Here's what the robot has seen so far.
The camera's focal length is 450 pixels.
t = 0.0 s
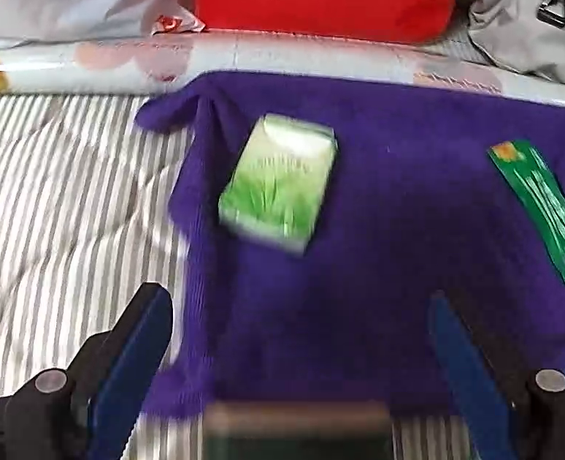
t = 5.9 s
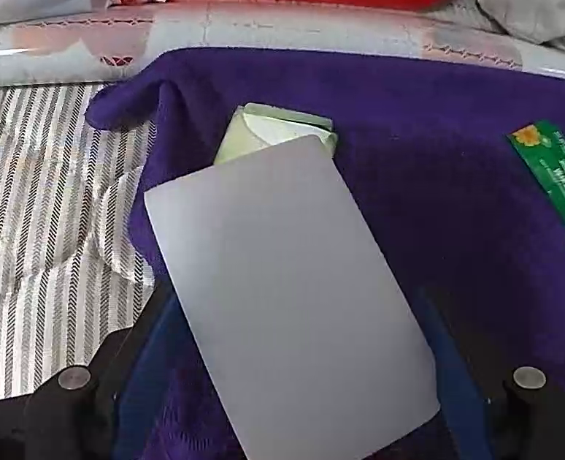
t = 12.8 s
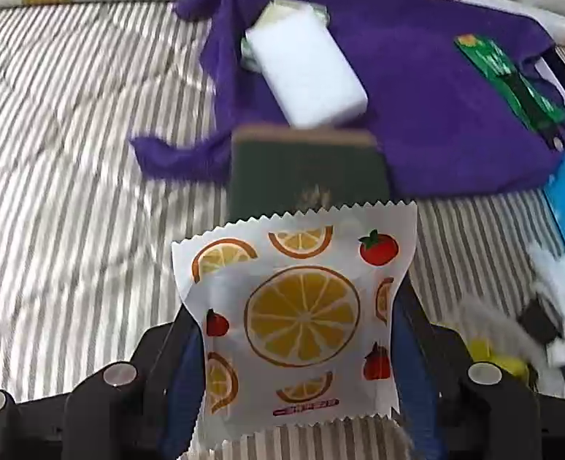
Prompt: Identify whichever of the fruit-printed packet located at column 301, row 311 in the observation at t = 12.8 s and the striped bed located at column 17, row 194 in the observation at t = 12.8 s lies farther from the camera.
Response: striped bed

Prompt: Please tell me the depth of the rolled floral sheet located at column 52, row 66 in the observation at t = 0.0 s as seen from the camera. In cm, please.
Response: 27.2

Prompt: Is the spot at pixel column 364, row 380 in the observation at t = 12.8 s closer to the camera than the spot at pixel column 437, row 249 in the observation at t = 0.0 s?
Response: yes

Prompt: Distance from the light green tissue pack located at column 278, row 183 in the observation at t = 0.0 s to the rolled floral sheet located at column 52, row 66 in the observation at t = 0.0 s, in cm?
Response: 18.3

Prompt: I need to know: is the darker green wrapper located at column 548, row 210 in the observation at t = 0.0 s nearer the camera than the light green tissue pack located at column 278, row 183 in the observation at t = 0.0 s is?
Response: no

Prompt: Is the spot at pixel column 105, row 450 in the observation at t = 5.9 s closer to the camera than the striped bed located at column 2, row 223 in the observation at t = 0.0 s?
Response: yes

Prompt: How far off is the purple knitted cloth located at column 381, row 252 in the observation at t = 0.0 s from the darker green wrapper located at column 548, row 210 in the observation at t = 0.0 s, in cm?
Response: 14.8

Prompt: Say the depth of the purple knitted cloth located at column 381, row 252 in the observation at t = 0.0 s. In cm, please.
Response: 27.6

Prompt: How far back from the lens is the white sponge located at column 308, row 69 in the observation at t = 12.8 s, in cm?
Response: 26.6

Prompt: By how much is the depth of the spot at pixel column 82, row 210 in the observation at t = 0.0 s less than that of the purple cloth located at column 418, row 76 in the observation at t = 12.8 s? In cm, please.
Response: 9.0

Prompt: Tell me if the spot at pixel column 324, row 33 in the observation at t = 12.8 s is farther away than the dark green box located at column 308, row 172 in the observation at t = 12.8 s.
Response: yes

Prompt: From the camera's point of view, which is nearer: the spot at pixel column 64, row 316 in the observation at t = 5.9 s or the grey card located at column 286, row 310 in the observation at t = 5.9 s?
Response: grey card located at column 286, row 310 in the observation at t = 5.9 s

